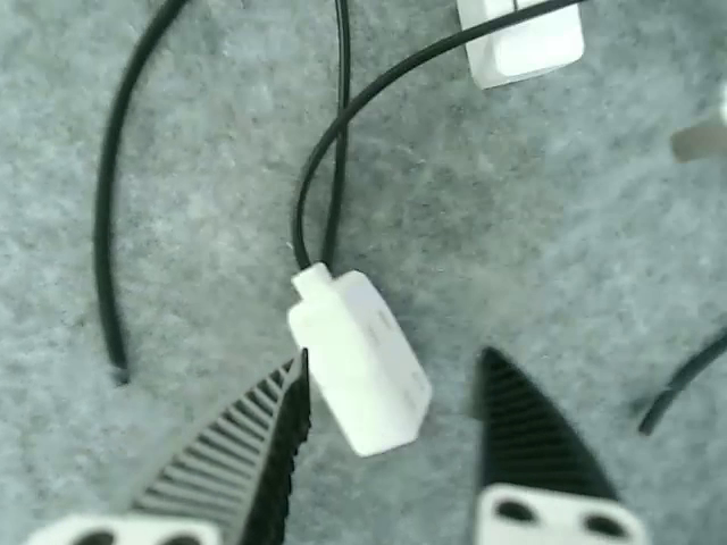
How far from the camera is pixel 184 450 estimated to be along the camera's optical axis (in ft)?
0.291

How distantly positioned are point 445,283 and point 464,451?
6.0 centimetres

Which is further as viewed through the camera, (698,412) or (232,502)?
(698,412)

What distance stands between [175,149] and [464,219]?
95mm

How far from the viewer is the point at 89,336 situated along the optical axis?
0.161 meters

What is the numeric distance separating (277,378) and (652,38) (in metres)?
0.168

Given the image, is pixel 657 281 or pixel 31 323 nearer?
pixel 31 323

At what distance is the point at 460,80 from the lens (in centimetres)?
16.8

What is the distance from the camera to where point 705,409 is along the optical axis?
19.2 centimetres

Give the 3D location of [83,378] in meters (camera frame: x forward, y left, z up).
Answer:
(0.162, 0.087, -0.034)

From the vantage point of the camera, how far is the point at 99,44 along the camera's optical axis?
0.155m

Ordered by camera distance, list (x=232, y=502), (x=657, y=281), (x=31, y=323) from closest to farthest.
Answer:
(x=232, y=502)
(x=31, y=323)
(x=657, y=281)

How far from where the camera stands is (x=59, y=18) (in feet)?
0.502

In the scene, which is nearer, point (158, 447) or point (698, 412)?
point (158, 447)

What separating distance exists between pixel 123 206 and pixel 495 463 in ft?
0.433

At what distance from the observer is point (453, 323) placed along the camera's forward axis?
175mm

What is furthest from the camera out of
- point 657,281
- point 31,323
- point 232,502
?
point 657,281

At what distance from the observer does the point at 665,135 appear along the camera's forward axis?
0.584 ft

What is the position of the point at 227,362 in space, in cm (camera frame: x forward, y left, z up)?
(16.7, 4.3, -3.0)

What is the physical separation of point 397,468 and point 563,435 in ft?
0.321

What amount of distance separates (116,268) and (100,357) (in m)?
0.028

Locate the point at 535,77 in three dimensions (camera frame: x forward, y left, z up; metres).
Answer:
(0.171, -0.058, 0.064)

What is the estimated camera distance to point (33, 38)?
0.501 ft
